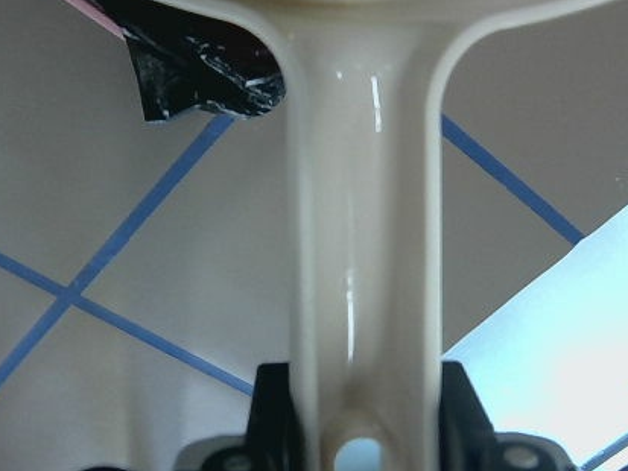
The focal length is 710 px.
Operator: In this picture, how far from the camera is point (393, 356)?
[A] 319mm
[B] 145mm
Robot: [B]
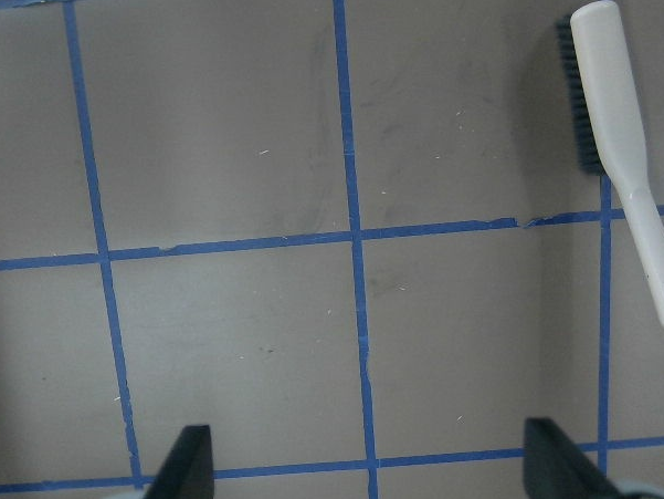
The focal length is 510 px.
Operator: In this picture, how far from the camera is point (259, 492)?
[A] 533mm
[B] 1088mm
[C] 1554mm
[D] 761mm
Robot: [A]
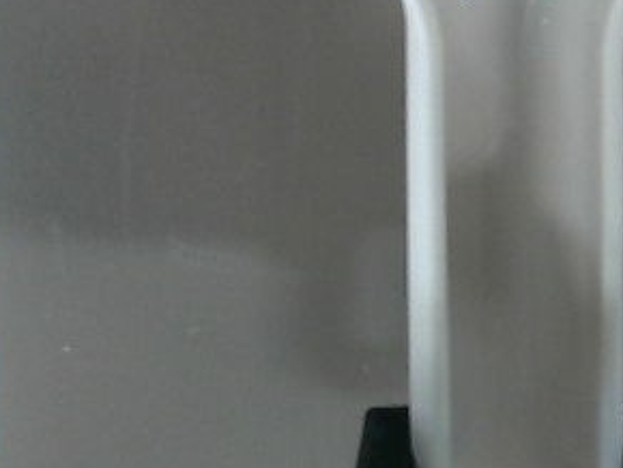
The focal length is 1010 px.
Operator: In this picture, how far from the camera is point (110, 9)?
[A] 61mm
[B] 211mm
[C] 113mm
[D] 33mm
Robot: [B]
